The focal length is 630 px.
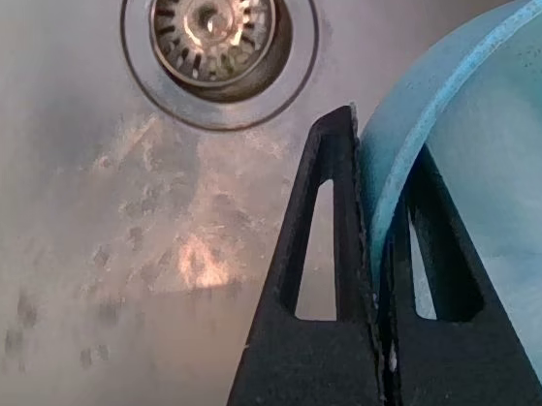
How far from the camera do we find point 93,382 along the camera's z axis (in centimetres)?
36.5

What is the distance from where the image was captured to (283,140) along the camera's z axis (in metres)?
0.38

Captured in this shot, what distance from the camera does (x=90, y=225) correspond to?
1.162 feet

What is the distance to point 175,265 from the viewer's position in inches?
14.68

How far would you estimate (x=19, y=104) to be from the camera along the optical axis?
33.3 centimetres

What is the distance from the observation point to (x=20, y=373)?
35.3 centimetres

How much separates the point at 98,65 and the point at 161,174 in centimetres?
6.9

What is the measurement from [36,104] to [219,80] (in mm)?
100

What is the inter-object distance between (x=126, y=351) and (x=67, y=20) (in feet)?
0.61

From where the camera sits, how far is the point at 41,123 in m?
0.34

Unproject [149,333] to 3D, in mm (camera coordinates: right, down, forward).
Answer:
(-69, 75, 372)

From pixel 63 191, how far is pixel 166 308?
0.09 m

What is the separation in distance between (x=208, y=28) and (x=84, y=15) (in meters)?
0.07

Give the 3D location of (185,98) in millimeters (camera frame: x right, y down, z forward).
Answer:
(-48, -60, 360)

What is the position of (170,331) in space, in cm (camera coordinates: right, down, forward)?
(-5.8, 7.4, 37.5)

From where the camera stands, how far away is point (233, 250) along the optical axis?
383mm

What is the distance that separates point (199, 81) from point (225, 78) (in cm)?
1.6

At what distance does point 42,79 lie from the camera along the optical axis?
33.4cm
